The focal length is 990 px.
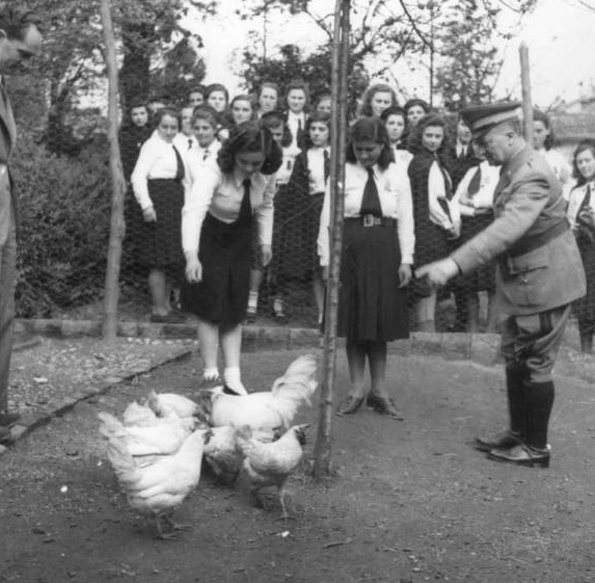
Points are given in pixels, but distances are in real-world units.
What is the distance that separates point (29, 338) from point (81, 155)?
7.01 ft

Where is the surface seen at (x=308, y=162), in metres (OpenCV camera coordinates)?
(0.09, -1.04, 8.04)

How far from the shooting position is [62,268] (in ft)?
28.2

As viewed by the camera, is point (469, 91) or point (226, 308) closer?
point (226, 308)

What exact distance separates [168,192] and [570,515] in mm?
4761

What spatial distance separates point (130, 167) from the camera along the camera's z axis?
339 inches

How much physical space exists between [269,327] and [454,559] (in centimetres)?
424

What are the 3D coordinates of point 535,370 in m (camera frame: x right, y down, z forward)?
(1.26, 0.42, 5.24)

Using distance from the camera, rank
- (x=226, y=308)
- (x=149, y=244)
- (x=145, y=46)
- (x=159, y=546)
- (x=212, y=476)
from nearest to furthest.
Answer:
(x=159, y=546) → (x=212, y=476) → (x=226, y=308) → (x=149, y=244) → (x=145, y=46)

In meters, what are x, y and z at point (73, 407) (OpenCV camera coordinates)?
(-1.34, 0.70, 5.95)

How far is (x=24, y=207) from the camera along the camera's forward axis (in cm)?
848

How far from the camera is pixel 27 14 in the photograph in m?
4.76

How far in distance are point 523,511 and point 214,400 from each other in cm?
160

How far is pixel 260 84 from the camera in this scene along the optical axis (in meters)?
9.74

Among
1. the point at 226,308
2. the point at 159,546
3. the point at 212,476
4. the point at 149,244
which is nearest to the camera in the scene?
the point at 159,546

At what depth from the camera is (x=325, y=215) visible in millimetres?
6067

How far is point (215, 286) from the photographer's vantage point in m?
6.05

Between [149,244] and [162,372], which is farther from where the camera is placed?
[149,244]

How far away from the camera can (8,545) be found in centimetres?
397

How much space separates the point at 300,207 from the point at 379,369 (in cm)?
238

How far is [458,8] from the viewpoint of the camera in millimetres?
5773

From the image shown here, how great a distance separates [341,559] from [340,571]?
0.12 metres
